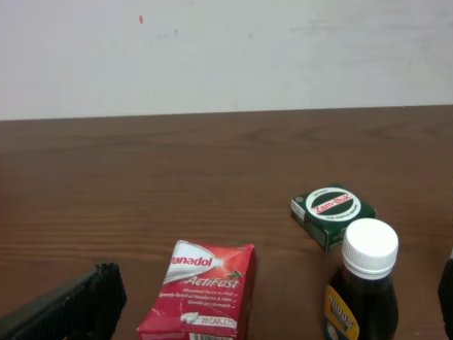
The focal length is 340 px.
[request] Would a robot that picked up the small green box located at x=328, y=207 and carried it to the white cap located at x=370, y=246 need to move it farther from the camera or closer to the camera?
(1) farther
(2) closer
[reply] (2) closer
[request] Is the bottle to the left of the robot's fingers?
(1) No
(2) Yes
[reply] (1) No
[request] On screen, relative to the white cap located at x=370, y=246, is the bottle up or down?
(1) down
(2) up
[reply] (1) down
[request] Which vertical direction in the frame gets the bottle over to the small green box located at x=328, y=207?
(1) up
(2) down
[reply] (1) up
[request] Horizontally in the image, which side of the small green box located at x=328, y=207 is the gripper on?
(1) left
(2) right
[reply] (1) left
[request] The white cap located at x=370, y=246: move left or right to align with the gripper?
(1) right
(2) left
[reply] (2) left
